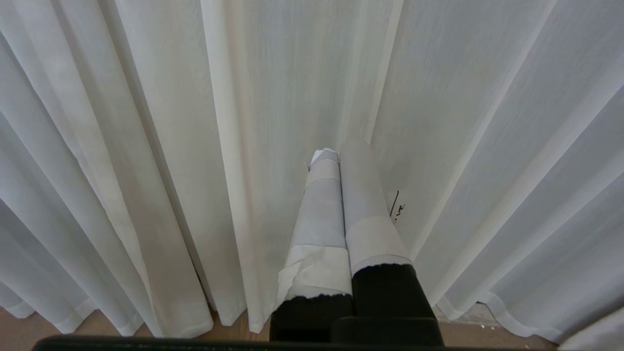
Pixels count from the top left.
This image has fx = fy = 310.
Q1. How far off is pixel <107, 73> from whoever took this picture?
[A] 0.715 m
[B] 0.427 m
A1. [B] 0.427 m

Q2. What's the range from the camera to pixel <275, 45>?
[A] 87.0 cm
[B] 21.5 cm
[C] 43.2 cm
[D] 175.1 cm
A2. [C] 43.2 cm

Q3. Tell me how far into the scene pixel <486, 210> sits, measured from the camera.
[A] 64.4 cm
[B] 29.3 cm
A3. [A] 64.4 cm

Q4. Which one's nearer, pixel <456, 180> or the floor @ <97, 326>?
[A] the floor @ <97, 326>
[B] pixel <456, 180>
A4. [B] pixel <456, 180>

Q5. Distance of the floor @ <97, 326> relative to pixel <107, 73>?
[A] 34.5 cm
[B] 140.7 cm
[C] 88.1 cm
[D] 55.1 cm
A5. [C] 88.1 cm

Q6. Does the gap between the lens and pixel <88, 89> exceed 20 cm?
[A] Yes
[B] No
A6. [A] Yes

